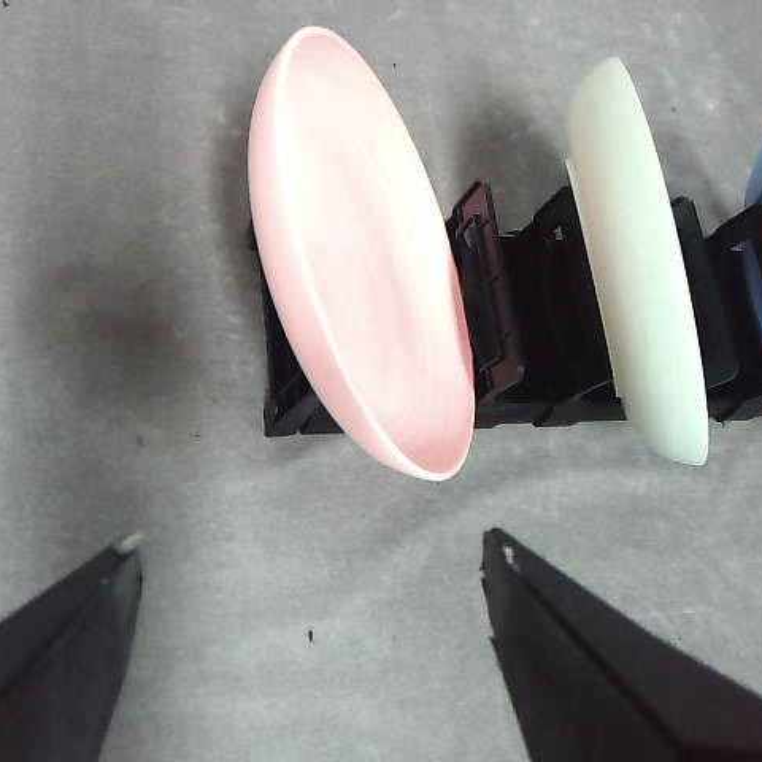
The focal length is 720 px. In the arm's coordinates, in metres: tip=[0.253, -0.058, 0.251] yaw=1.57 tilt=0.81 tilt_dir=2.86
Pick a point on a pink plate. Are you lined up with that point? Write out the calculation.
Pink plate: pixel (356, 257)
Spot straight below the gripper: (176, 646)
Offset right in the image ~ 0.062 m
Offset up in the image ~ 0.163 m
Image right, in the arm's axes = (cos(yaw), sin(yaw)) = (cos(1.57), sin(1.57)) = (0.001, 1.000)
Image up, in the arm's axes = (-sin(yaw), cos(yaw)) = (-1.000, 0.001)
Move = offset right * image right + offset up * image up = 0.062 * (0.001, 1.000) + 0.163 * (-1.000, 0.001) = (-0.163, 0.062) m
Goal = tip + move = (0.253, -0.058) + (-0.163, 0.062) = (0.090, 0.004) m
Length of the move = sqrt((-0.163)**2 + 0.062**2) = 0.174 m
Lined up (within 0.02 m)? 0.174 >= 0.02, so no
